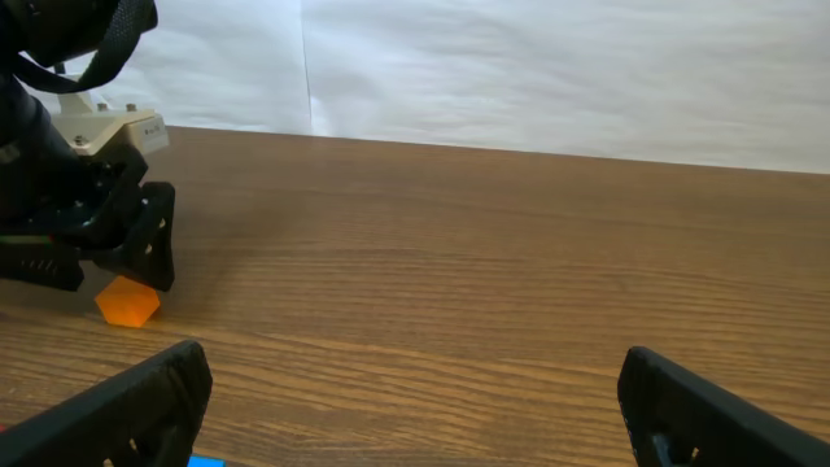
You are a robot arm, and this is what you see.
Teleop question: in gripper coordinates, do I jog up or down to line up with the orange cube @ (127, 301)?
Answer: down
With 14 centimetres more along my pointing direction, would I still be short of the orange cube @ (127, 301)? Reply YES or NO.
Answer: YES
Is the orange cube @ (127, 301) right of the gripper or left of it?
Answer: left
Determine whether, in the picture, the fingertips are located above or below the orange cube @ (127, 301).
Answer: below
